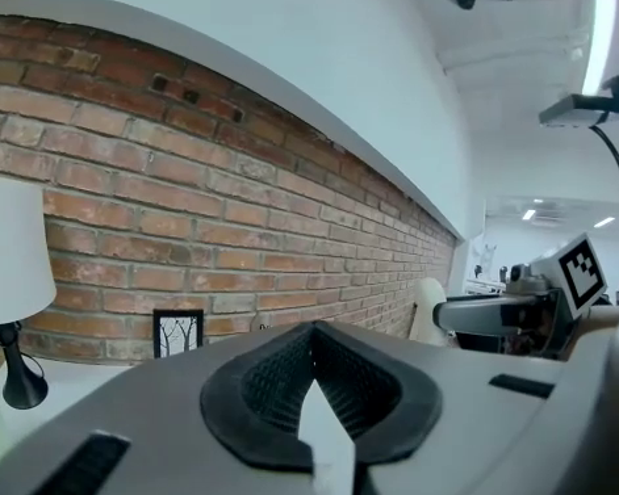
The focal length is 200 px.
estimated 3D distance, the spot at (x=488, y=134) to the spot at (x=245, y=194):
396.1 centimetres
farther from camera (the spot at (x=245, y=194) vs the spot at (x=363, y=248)):
The spot at (x=363, y=248)
nearer the camera, the spot at (x=214, y=71) or the spot at (x=167, y=76):
The spot at (x=167, y=76)
